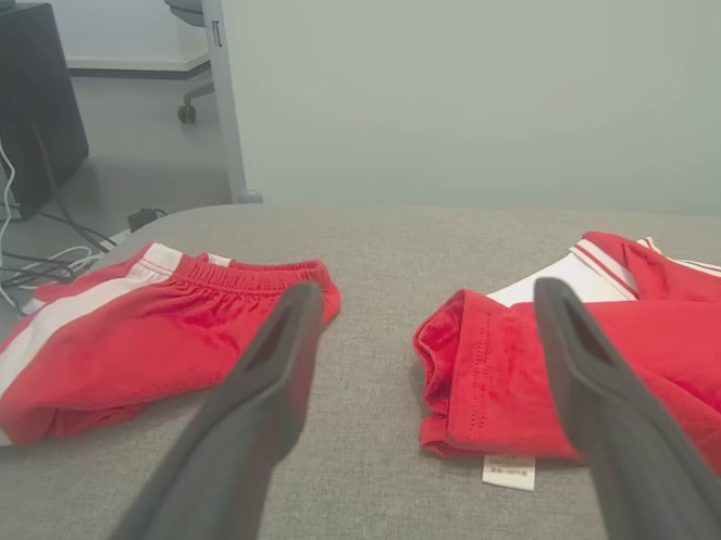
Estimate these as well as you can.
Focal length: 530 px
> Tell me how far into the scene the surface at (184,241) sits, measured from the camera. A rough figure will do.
520 mm
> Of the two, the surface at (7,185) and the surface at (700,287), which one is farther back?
the surface at (7,185)
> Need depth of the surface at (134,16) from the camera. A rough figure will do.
2800 mm
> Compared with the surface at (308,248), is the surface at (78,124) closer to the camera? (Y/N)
N
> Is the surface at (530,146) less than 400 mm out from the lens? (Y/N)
N
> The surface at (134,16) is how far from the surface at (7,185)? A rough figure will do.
1838 mm
